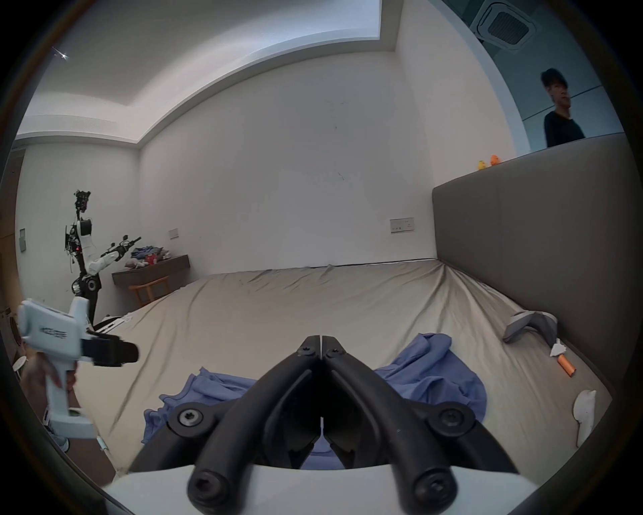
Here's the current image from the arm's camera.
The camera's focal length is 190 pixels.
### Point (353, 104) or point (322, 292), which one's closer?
Point (322, 292)

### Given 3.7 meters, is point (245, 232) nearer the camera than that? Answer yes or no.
Yes

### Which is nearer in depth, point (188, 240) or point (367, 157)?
Point (367, 157)

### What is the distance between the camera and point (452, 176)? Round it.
0.9 meters

